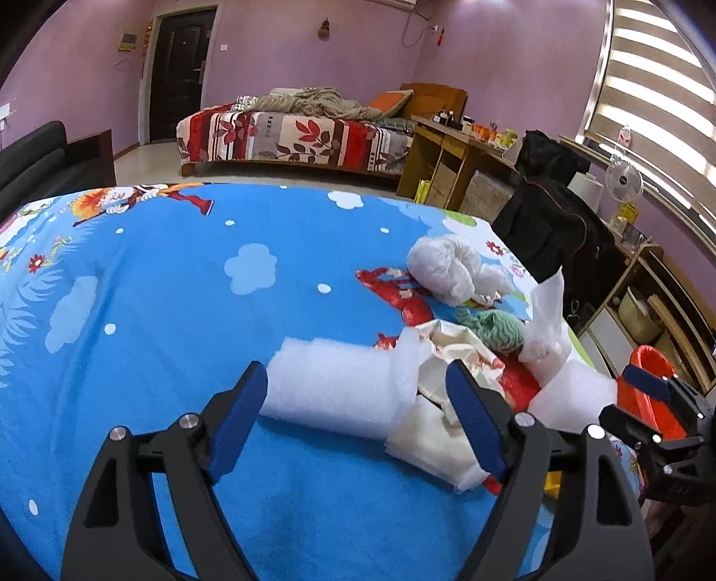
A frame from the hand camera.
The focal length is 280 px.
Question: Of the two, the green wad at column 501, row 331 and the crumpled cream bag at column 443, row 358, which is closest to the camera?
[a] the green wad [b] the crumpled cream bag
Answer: b

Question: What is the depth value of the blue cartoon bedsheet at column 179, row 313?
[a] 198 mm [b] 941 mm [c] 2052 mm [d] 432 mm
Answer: a

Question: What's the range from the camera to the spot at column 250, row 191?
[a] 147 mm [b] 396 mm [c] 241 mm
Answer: b

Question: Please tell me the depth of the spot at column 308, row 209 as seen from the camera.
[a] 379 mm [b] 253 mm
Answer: a

